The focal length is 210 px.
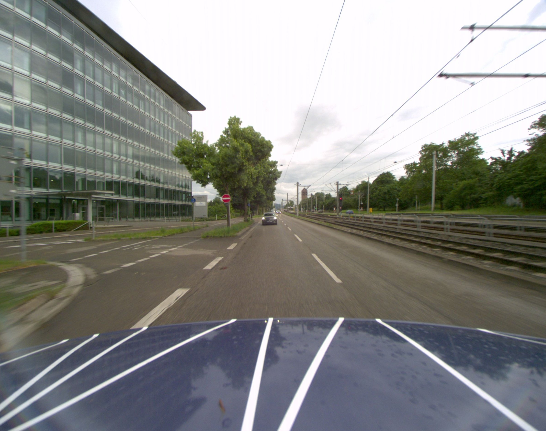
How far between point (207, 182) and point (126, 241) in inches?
251

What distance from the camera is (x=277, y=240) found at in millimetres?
11566

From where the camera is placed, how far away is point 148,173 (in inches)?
1705

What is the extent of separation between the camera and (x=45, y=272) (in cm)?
617

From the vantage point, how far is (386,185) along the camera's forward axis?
252 ft

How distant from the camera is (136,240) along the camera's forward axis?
1355cm

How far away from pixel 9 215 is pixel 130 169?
16748 mm

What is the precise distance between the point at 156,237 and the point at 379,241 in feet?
45.5

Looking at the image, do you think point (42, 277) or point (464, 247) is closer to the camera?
point (42, 277)

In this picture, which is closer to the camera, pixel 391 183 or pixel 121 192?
pixel 121 192

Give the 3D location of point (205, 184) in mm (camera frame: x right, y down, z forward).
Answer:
(-4606, -2122, 14137)

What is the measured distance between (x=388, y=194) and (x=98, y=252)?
83.9 m

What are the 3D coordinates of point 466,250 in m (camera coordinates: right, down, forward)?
(7.28, 1.31, 7.94)

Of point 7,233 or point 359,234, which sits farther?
point 7,233

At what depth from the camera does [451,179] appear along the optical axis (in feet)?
137

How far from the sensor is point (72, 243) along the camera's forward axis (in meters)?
13.5

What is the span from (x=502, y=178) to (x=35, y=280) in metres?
37.4

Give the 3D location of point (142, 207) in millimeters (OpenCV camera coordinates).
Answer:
(-26508, -1619, 42300)

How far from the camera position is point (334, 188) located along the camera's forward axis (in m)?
46.0

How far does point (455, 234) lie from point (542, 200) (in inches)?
776

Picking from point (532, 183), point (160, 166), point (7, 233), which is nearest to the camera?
point (7, 233)

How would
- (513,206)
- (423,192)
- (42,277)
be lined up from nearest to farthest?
(42,277)
(513,206)
(423,192)

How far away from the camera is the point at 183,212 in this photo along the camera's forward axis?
5470cm
